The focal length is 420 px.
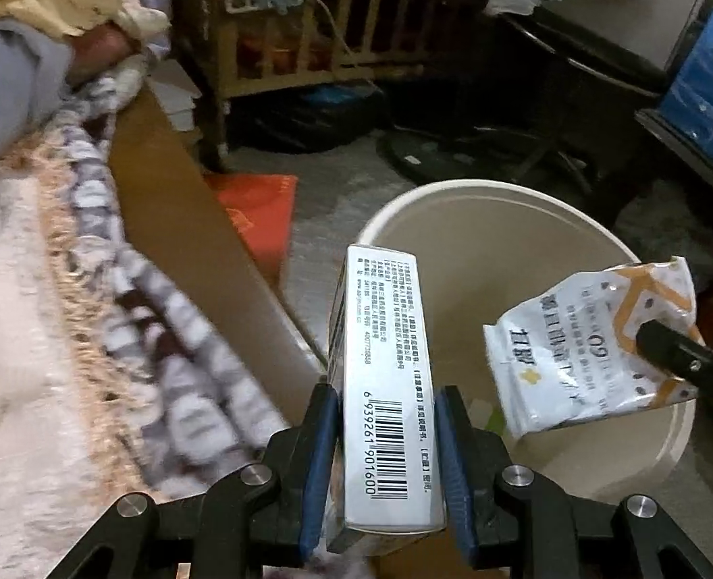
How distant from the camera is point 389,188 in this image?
3.465ft

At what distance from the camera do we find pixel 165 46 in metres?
0.542

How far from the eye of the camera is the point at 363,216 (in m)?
0.979

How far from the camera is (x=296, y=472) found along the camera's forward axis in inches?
3.25

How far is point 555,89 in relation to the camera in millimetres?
1047

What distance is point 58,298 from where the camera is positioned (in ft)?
0.631

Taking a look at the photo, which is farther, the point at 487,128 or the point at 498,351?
the point at 487,128

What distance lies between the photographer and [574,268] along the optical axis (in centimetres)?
34.4

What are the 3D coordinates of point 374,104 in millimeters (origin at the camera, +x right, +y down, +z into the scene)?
(44, -516, 1079)

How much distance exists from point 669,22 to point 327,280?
1.052m

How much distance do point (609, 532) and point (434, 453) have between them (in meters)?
0.054

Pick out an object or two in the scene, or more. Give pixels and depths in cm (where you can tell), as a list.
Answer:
- bed (19, 344)
- bag (587, 351): 18.0 cm
- white box (384, 385): 11.7 cm

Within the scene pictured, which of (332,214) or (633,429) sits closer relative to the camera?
(633,429)

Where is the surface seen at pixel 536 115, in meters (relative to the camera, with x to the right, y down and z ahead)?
(0.561, -0.557, 1.151)

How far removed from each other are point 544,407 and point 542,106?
1251 mm

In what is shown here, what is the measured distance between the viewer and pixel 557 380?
0.582 feet

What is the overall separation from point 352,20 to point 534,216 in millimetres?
822

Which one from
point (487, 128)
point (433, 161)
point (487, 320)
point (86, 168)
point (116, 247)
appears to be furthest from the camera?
point (487, 128)
